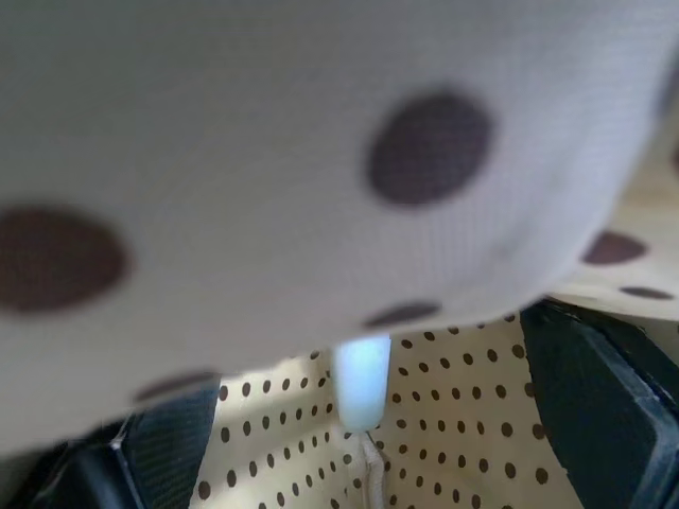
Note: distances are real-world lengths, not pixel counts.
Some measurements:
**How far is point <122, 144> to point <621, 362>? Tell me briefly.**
7.6 cm or so.

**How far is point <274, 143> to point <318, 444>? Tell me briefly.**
12.8 cm or so.

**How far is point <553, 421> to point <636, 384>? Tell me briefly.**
2.2 cm or so.

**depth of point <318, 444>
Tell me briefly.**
I'd estimate 14.1 cm.

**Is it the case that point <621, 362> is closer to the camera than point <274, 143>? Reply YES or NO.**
NO.

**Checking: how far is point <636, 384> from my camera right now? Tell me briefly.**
6.3 cm or so.

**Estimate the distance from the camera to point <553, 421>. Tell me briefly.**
I'd estimate 8.1 cm.

